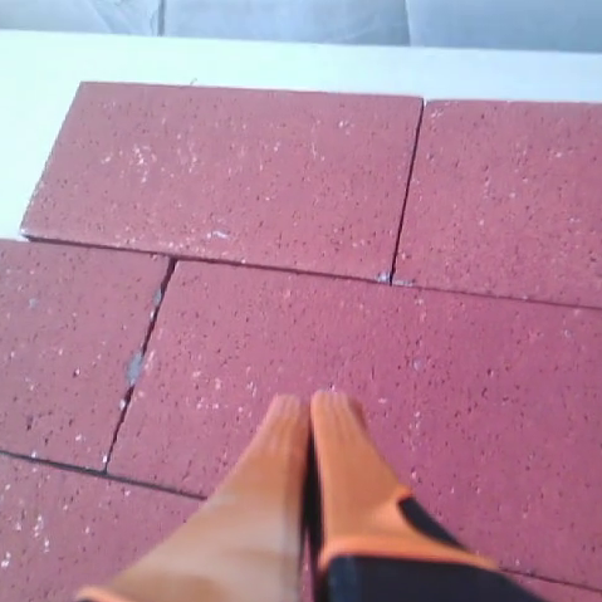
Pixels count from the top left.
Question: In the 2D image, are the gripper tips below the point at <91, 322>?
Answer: Yes.

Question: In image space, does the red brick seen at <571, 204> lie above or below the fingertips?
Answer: Above.

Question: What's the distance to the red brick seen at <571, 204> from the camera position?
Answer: 31.7 centimeters.

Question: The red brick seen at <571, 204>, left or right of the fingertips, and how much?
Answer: 13.2 centimeters right.

